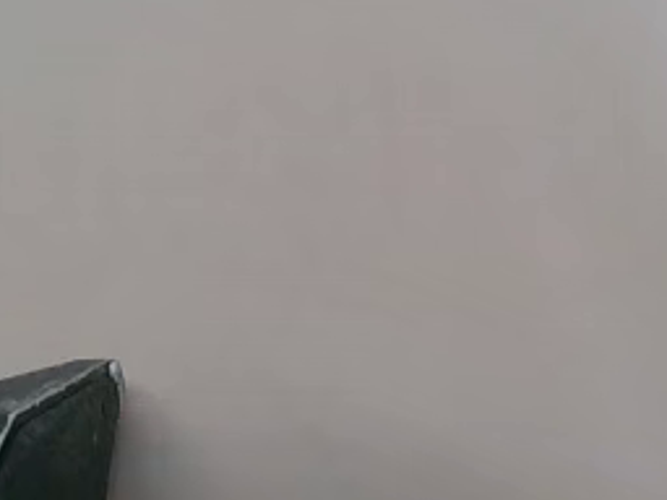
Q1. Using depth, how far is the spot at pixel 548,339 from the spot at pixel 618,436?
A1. About 14 millimetres.

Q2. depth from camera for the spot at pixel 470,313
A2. About 118 millimetres.

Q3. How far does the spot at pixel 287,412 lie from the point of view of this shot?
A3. About 108 millimetres.

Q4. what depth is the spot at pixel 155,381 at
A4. About 105 millimetres.

